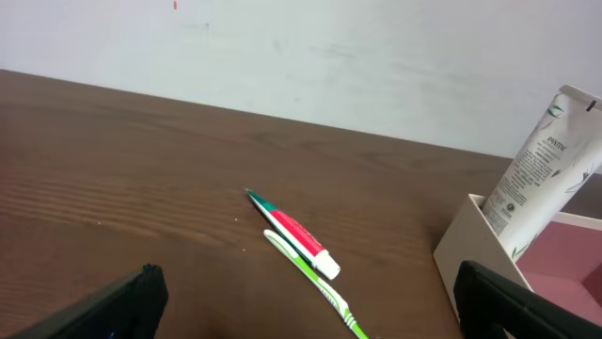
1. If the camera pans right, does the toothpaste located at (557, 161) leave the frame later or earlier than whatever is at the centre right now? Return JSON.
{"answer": "later"}
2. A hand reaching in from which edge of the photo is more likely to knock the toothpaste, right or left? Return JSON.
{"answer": "right"}
